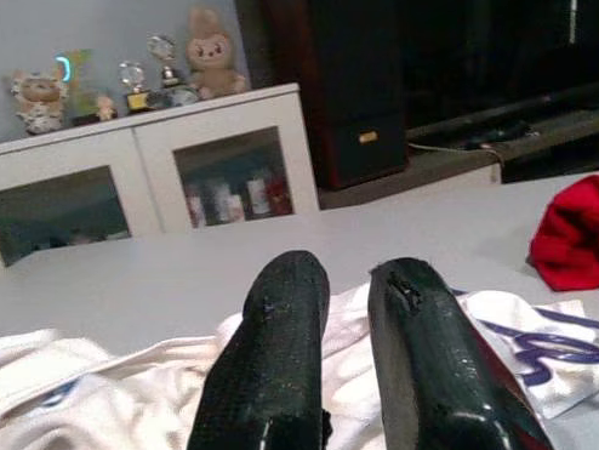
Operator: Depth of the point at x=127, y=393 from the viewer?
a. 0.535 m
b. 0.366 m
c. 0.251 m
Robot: c.
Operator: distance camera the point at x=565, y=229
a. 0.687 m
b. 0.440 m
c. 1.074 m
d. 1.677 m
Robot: b.
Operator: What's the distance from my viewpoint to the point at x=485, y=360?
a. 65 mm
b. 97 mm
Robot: a.
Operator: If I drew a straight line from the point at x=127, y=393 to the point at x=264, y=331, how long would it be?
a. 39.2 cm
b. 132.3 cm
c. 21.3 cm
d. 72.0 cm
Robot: c.
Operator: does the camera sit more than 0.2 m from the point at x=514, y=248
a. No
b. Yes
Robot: b.
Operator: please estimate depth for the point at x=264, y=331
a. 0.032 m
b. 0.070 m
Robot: b.
